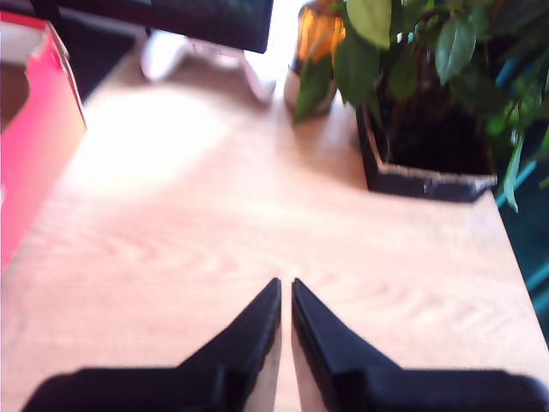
Input: closer one? the red shoebox @ (35, 128) / the point at (436, 269)
Output: the red shoebox @ (35, 128)
Input: closer one? the point at (217, 242) / the point at (117, 70)
Output: the point at (217, 242)
Input: closer one? the point at (146, 86) / the point at (405, 89)
Output: the point at (405, 89)
